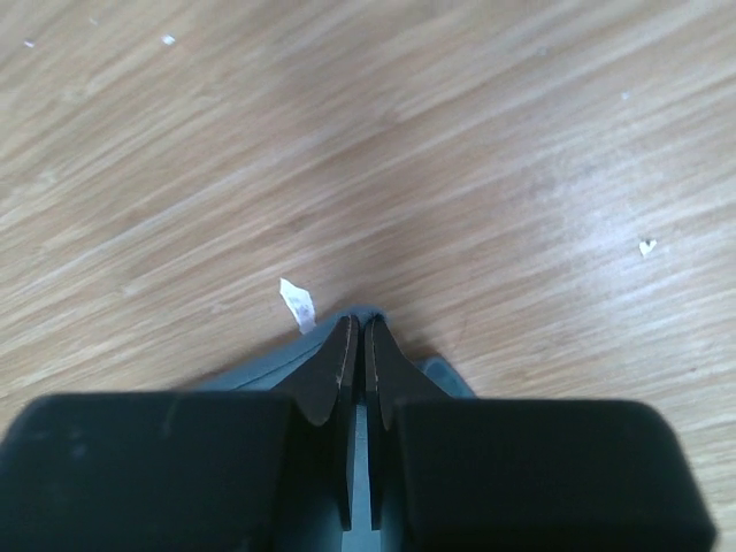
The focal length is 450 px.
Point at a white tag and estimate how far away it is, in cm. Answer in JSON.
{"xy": [297, 304], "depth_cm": 16.8}
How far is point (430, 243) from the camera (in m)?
0.151
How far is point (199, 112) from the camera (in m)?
0.150
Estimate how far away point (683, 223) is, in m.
0.135
